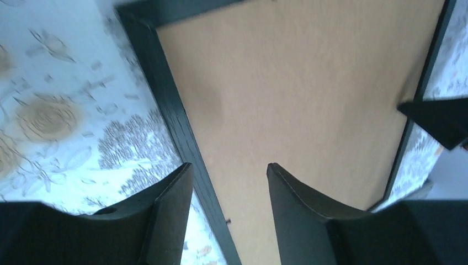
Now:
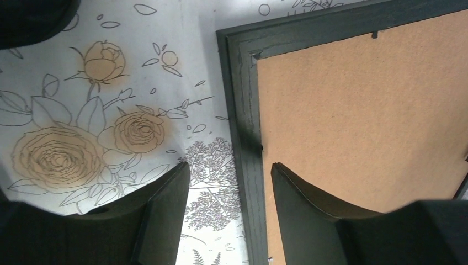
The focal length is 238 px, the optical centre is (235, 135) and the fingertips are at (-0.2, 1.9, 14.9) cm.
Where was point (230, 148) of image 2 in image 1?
[149, 124]
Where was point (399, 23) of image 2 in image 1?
out of view
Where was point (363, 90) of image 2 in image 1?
[277, 49]
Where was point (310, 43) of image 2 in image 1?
[207, 6]
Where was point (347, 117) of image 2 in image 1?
[268, 77]
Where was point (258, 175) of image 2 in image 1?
[189, 139]
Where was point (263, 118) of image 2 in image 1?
[180, 87]
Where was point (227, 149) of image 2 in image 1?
[146, 125]
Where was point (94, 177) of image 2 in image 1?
[13, 169]
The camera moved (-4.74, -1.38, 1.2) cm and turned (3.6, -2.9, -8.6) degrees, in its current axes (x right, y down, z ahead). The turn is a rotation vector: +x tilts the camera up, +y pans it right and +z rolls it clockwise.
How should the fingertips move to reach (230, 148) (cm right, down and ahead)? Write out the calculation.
Same point in image 1: (149, 124)
Lens distortion: small
With the camera's turn undone = (149, 124) rotated by (-3.6, 2.9, 8.6) degrees = (164, 127)
Parallax in x = 164 - 230 = -66 px
Pixels from centre = 164 - 235 = -71 px
Depth = (focal length × move right - pixels from centre × move ahead) / parallax = (238 × (-4.74) - (-71) × 1.2) / (-66) = (-1128.12 - (-85.2)) / (-66) = -1042.92 / (-66) = 15.8 cm
Right of the camera = (x - centre x) × depth / focal length = (230 - 235) × 15.8 / 238 = -0.3 cm
Down from the camera = (y - centre y) × depth / focal length = (148 - 135) × 15.8 / 238 = 0.9 cm
From the fingertips = (right, down, depth) - fingertips = (-0.3, 0.9, 15.8) - (-0.2, 1.9, 14.9) = (-0.1, -1.0, 0.9) cm
Between the fingers? maybe
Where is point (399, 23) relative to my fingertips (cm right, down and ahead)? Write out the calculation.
Same point in image 1: out of view, so can't triangulate
Depth by eye ≈ 14.7 cm
Right of the camera ≈ 10.3 cm
Down from the camera ≈ -7.0 cm
From the fingertips = (right, down, depth) - fingertips = (10.3, -7.0, 14.7) - (-0.2, 1.9, 14.9) = (10.5, -8.9, -0.2) cm
Between the fingers? no
